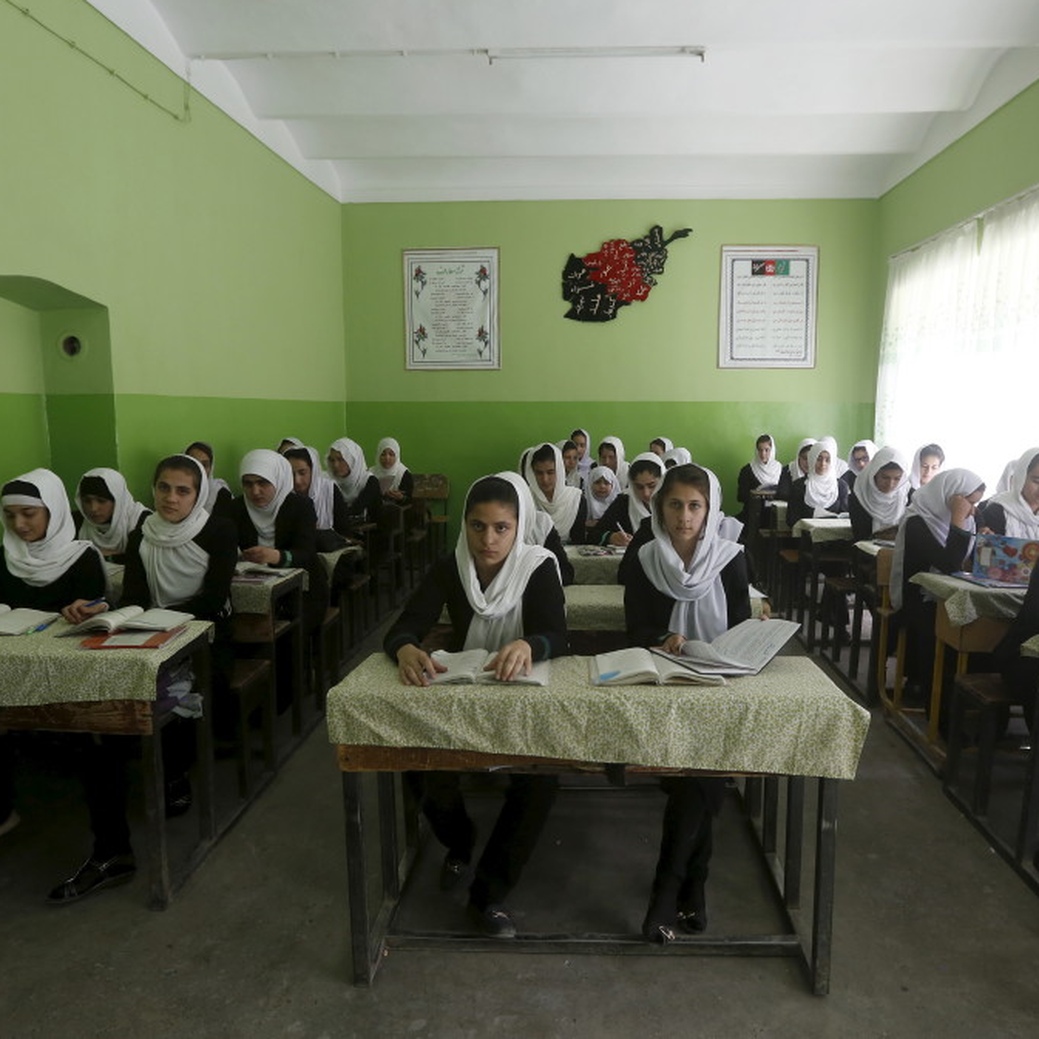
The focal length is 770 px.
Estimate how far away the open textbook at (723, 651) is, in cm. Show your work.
Edges: (680, 664), (798, 623)
Actual size ≈ 31.3 cm
Size in pixels = √((798 - 680)² + (664 - 623)²) = 125 px
Depth = focal length × actual size / size in pixels = 770 × 31.3 / 125 = 192.8 cm
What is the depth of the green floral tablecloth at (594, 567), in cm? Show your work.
Edges: (565, 549), (624, 550)
Actual size ≈ 27.2 cm
Size in pixels = √((624 - 565)² + (550 - 549)²) = 59 px
Depth = focal length × actual size / size in pixels = 770 × 27.2 / 59 = 355.0 cm
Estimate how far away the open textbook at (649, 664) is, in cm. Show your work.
Edges: (590, 680), (723, 678)
Actual size ≈ 30.0 cm
Size in pixels = √((723 - 590)² + (680 - 678)²) = 133 px
Depth = focal length × actual size / size in pixels = 770 × 30.0 / 133 = 173.7 cm
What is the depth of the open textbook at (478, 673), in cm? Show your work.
Edges: (435, 662), (548, 662)
Actual size ≈ 26.0 cm
Size in pixels = 548 - 435 = 113 px
Depth = focal length × actual size / size in pixels = 770 × 26.0 / 113 = 177.2 cm
